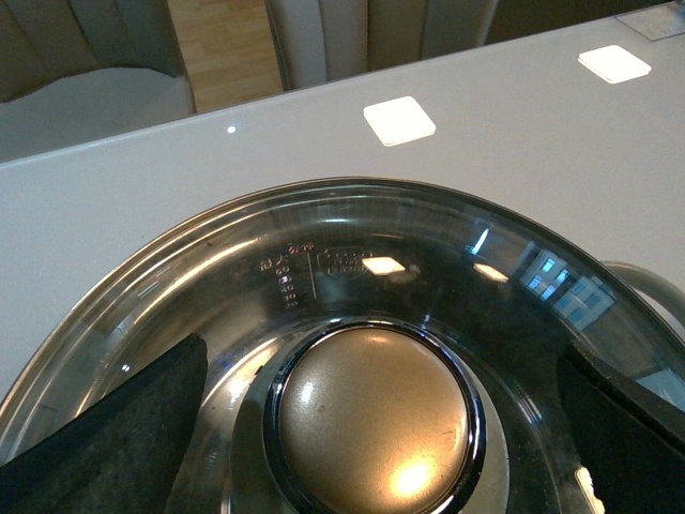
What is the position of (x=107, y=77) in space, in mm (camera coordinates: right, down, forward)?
(-592, -471, 1072)

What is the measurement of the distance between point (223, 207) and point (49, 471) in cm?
14.4

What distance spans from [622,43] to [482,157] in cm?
31.9

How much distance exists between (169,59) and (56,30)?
273 mm

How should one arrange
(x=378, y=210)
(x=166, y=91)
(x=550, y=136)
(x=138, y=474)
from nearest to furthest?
(x=138, y=474), (x=378, y=210), (x=550, y=136), (x=166, y=91)

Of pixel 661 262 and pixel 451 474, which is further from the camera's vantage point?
pixel 661 262

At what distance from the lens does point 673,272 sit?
0.344 metres

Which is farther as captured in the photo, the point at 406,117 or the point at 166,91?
the point at 166,91

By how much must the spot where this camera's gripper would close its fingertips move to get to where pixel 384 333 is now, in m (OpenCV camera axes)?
(0.002, -0.005, 0.002)

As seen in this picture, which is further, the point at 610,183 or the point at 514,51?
the point at 514,51

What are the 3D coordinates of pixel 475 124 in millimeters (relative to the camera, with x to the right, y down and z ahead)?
(146, -151, 462)

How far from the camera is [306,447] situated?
0.292 feet

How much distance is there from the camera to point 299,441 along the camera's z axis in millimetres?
90

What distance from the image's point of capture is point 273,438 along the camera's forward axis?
92 mm

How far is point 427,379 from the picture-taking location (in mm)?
96

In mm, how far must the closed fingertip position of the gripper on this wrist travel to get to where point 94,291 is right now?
119

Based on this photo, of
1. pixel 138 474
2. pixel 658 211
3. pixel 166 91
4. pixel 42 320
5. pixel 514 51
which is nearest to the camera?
pixel 138 474

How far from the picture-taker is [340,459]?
0.286 feet

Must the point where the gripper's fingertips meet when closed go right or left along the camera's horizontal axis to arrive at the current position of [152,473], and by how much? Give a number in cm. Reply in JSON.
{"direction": "left", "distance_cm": 4.4}

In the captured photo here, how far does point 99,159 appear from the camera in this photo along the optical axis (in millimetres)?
442

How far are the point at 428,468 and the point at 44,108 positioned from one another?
48.52 inches

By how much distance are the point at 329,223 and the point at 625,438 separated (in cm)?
14.7

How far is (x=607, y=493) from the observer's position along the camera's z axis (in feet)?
0.273

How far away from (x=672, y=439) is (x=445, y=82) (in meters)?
0.511

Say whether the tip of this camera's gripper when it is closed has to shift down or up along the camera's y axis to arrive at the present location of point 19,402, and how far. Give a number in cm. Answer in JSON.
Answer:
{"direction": "down", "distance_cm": 2.4}

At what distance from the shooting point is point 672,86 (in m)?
0.497

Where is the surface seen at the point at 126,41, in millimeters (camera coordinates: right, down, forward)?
(-529, -548, 1043)
